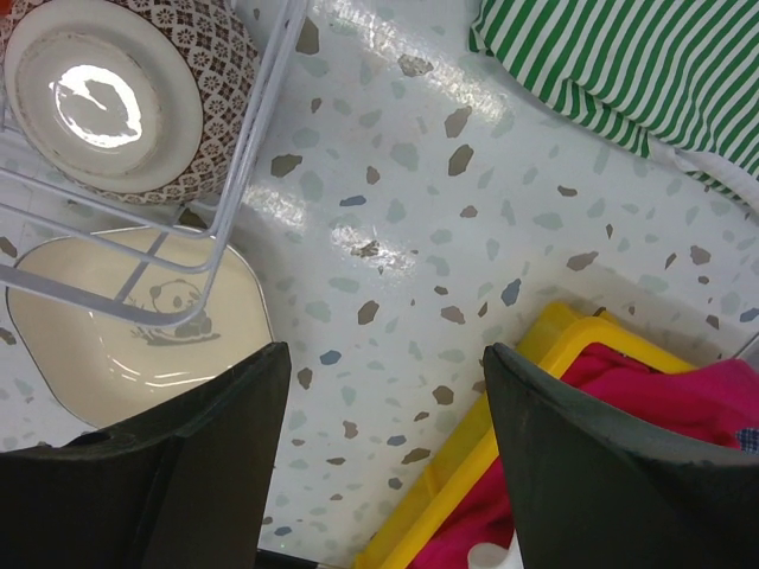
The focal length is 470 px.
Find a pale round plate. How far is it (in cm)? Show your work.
Pixel: (103, 95)
Endpoints: (43, 154), (162, 35)
Apparent span = sqrt((162 - 43)^2 + (154 - 35)^2) = 168 px
Physical span ≈ 6.9 cm
Depth = focal length * physical span / apparent span = 470 * 6.9 / 168 = 19.3 cm
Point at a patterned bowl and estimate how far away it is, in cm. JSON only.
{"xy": [127, 89], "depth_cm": 17.6}
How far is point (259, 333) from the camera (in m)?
0.326
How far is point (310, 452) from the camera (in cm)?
38.3
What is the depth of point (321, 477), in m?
0.398
